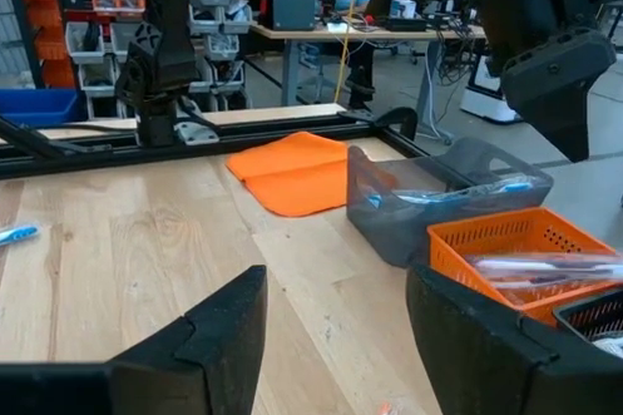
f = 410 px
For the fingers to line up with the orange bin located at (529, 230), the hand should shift twenty-four centimetres to the right.
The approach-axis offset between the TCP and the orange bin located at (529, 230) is thirty centimetres.
